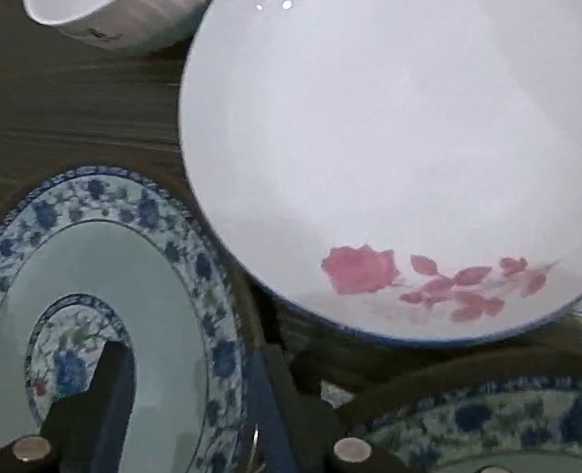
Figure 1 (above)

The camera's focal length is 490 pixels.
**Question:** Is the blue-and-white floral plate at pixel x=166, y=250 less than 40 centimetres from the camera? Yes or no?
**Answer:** Yes.

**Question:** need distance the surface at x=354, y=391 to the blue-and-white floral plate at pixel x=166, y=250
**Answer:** 8.8 centimetres.

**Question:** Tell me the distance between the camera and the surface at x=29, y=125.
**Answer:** 26.0 centimetres.

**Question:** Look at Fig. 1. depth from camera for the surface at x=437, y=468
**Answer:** 12.8 centimetres.

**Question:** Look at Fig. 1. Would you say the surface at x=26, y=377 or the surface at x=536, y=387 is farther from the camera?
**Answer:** The surface at x=26, y=377.

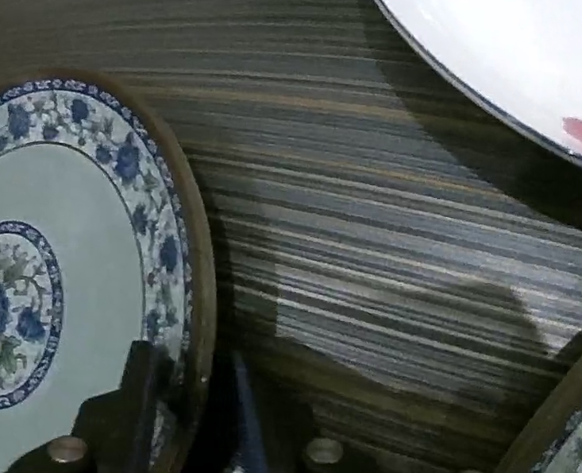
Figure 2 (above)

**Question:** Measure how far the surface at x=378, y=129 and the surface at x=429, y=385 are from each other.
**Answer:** 7.2 centimetres.

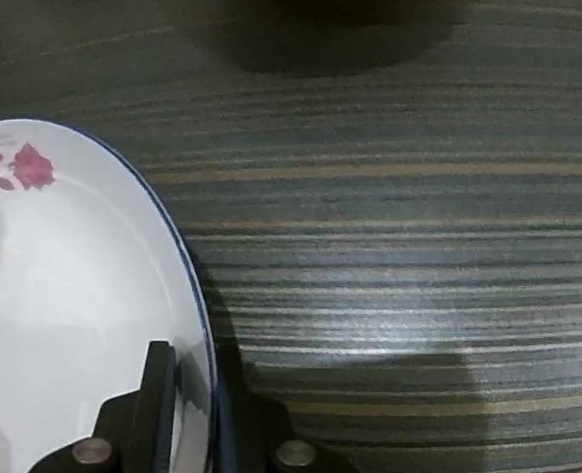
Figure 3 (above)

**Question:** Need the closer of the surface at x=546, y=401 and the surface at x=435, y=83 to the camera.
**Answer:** The surface at x=546, y=401.

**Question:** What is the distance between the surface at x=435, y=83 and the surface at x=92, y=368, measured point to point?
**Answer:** 15.2 centimetres.

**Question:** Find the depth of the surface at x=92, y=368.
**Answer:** 13.5 centimetres.

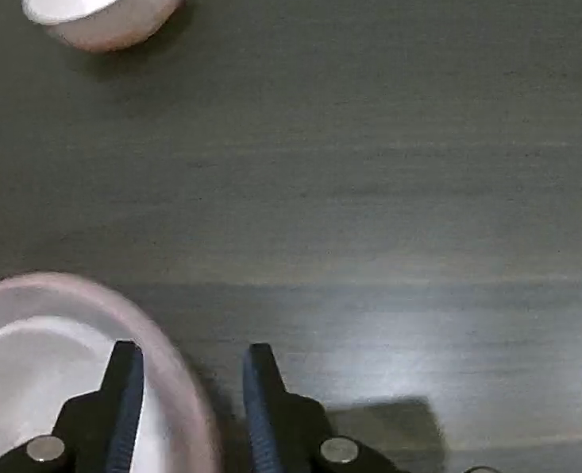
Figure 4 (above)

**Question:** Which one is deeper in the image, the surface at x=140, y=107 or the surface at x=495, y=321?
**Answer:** The surface at x=140, y=107.

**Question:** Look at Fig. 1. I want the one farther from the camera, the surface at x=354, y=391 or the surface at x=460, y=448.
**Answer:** The surface at x=354, y=391.

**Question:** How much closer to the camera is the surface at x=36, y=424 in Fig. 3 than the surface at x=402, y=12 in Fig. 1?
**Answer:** 3.7 centimetres.

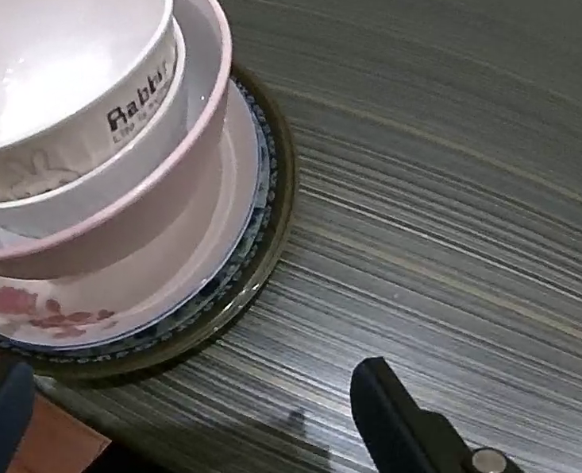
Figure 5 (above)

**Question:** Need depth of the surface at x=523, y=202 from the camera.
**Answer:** 26.3 centimetres.

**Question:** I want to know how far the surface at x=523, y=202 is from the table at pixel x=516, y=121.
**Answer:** 6.0 centimetres.

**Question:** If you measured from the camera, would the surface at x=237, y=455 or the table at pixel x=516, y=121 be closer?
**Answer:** The surface at x=237, y=455.

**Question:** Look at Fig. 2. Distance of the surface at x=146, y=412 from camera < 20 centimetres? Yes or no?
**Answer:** Yes.

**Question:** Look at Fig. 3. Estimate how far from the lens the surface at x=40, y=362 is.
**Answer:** 13.8 centimetres.

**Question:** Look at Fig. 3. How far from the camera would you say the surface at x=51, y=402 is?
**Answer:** 13.5 centimetres.

